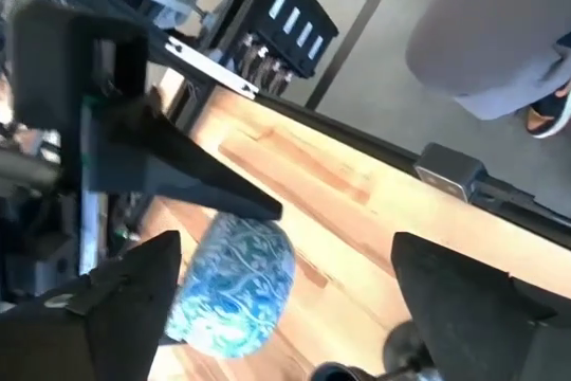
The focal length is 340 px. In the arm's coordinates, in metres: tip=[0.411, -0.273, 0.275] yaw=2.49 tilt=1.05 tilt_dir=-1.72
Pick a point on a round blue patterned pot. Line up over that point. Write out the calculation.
Round blue patterned pot: pixel (235, 290)
Spot straight below the gripper: (478, 333)
Offset right in the image: about -0.027 m
Offset up in the image: about -0.007 m (measured in the arm's xy plane; from this camera angle, the point appears above the landing spot)
Image right, in the arm's axes = (cos(yaw), sin(yaw)) = (cos(2.49), sin(2.49)) = (-0.795, 0.606)
Image up, in the arm's axes = (-sin(yaw), cos(yaw)) = (-0.606, -0.795)
Move = offset right * image right + offset up * image up = -0.027 * (-0.795, 0.606) + (-0.007) * (-0.606, -0.795) = (0.026, -0.011) m
Target = tip + move = (0.411, -0.273) + (0.026, -0.011) = (0.437, -0.284) m
Distance to move = sqrt(0.026^2 + (-0.011)^2) = 0.028 m
Already lined up (within 0.02 m)? 0.028 >= 0.02, so no
